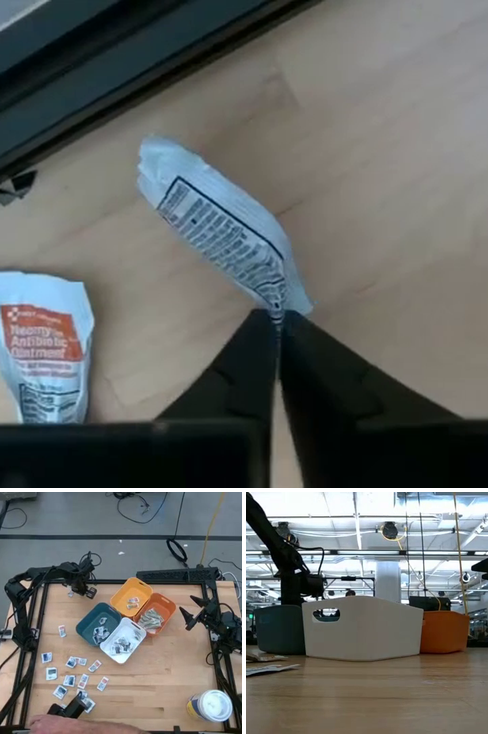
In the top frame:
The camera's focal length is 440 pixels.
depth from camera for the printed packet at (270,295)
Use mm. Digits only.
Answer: 104
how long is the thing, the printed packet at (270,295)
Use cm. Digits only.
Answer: 6
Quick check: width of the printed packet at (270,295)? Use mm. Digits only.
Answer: 17
